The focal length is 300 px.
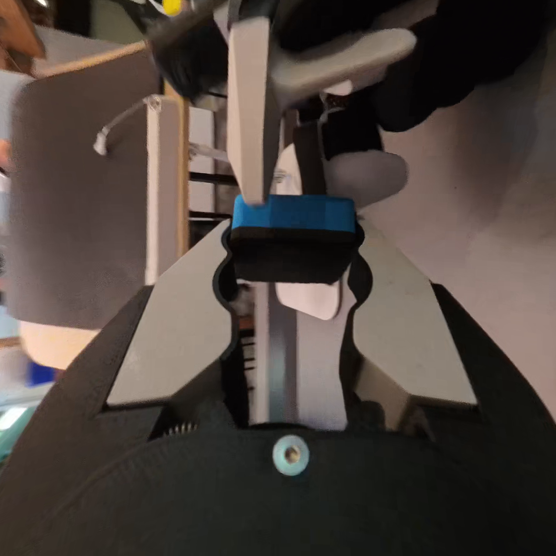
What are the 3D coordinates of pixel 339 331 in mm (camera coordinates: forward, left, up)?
(316, -66, -53)

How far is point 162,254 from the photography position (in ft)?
0.880

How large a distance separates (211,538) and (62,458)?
1.25 inches

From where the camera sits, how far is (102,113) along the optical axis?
0.302 m

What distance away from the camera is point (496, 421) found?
58mm

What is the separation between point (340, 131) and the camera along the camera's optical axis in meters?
0.158

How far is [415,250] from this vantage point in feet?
0.706

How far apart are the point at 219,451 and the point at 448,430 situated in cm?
4.2

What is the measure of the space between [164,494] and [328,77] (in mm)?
105

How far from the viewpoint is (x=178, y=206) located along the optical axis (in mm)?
276

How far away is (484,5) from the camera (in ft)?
0.327

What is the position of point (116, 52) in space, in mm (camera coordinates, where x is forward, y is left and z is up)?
(291, 165, 234)

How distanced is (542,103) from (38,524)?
22.5cm

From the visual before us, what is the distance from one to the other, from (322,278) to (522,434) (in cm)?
8.5

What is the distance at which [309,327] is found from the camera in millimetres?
379

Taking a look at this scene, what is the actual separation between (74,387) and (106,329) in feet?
0.052

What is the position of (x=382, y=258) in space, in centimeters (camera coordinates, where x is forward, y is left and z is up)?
(10.0, -3.7, 0.7)

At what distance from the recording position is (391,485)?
48mm
